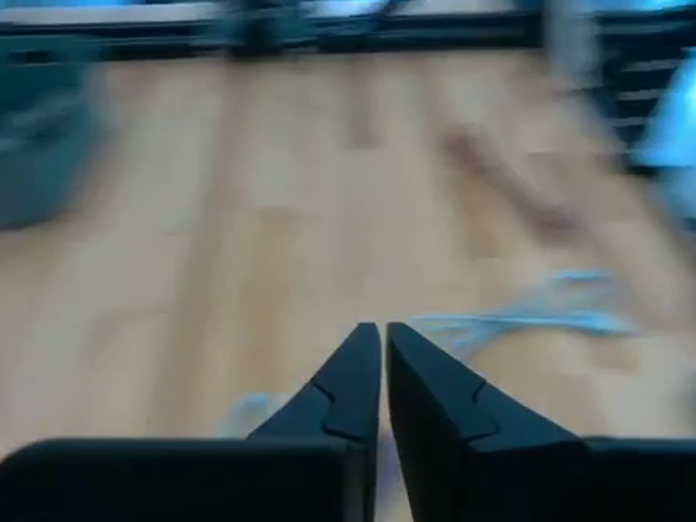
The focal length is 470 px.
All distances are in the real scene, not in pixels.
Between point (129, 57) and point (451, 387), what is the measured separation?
2.196 ft

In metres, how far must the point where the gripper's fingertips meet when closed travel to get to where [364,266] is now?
0.249

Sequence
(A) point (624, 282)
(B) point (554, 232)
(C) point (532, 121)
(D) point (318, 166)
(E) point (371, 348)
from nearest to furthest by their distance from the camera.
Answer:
(E) point (371, 348) → (A) point (624, 282) → (B) point (554, 232) → (D) point (318, 166) → (C) point (532, 121)

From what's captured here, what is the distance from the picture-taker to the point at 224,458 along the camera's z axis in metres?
0.035

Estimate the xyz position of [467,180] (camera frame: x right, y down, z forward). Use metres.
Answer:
(0.109, -0.073, 0.430)

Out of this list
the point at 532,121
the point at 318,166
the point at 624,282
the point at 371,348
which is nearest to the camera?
the point at 371,348

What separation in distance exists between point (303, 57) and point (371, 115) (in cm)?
16.2

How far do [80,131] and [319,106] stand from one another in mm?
239

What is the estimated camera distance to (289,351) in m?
0.307

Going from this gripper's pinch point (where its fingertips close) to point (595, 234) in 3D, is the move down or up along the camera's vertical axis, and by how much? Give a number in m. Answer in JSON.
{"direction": "up", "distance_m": 0.042}

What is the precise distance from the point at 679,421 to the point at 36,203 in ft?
1.541

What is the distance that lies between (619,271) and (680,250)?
61mm

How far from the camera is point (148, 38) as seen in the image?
602 millimetres

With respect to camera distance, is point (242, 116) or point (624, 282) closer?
point (624, 282)

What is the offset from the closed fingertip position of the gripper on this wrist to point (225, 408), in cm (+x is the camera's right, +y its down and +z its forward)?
(-8.2, 6.8, 17.1)

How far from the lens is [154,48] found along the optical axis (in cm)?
59.6

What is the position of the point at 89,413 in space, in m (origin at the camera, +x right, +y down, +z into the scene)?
(-0.155, 0.092, 0.277)

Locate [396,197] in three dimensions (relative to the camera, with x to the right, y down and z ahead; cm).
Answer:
(4.2, -5.5, 41.4)

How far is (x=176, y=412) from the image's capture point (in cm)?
27.8

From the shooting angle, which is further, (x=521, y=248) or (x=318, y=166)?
(x=318, y=166)

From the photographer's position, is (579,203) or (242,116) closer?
(579,203)

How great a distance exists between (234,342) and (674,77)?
2.265 feet

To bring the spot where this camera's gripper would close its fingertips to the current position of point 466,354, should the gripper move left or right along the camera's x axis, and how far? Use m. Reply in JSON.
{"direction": "right", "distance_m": 0.068}

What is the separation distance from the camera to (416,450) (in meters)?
0.080

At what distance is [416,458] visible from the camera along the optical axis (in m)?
0.080

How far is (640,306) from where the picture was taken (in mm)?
332

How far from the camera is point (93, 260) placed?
1.188 ft
